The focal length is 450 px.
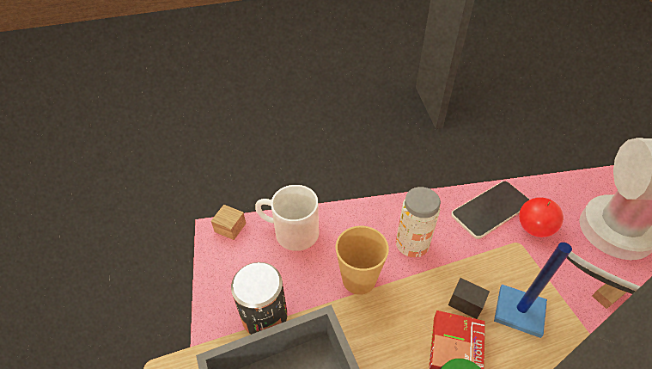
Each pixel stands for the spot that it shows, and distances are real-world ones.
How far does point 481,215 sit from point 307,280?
1.161 feet

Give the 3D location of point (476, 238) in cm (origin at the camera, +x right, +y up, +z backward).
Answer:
(27.6, -10.0, -82.2)

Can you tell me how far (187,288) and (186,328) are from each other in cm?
14.3

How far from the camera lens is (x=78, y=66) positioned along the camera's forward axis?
94.67 inches

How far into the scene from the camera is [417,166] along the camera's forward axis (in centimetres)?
189.2

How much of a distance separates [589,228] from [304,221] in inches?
20.22

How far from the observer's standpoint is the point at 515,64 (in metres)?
2.383

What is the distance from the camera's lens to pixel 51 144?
2.000 meters

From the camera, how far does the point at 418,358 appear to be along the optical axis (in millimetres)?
678

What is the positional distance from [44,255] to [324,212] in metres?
1.276

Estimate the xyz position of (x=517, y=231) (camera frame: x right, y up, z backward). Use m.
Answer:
(0.357, -0.088, -0.834)

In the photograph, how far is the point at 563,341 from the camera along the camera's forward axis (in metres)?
0.693

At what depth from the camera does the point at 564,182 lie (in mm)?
913

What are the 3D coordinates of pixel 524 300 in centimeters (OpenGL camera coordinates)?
(30.6, -17.9, -68.9)

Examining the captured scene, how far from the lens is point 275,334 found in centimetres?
63.0

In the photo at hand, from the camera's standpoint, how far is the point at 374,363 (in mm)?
673

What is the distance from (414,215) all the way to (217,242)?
0.363 meters
